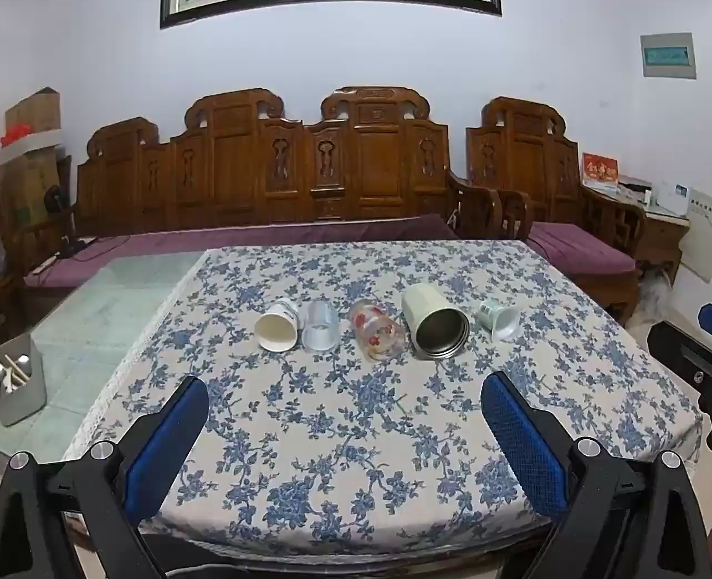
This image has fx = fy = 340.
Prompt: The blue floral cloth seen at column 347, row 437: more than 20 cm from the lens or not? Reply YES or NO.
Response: YES

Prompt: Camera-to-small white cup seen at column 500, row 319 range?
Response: 55.2 cm

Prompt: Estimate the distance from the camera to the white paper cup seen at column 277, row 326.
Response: 53.2 cm

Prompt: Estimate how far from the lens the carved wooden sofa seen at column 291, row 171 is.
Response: 153.7 cm

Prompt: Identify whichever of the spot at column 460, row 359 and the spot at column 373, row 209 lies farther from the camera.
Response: The spot at column 373, row 209

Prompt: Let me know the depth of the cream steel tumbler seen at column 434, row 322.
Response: 52.1 cm

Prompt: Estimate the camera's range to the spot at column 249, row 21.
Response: 125.2 cm

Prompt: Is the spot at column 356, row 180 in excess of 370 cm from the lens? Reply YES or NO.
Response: NO

